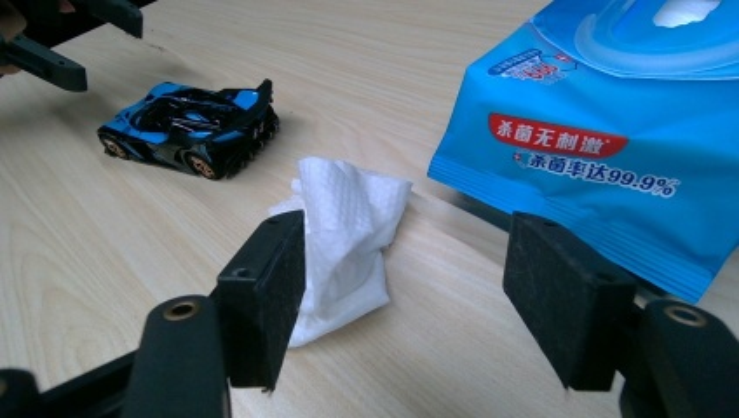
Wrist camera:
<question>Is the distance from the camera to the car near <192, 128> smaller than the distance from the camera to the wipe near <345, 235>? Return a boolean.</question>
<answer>False</answer>
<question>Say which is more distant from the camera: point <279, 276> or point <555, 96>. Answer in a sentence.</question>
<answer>Point <555, 96> is the more distant one.</answer>
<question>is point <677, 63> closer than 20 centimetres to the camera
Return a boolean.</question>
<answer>True</answer>
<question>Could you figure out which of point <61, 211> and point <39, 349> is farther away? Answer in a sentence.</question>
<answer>Point <61, 211> sits farther back.</answer>
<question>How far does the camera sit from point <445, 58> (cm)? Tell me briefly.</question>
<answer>About 29.0 centimetres.</answer>
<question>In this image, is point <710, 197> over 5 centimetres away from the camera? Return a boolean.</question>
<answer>True</answer>
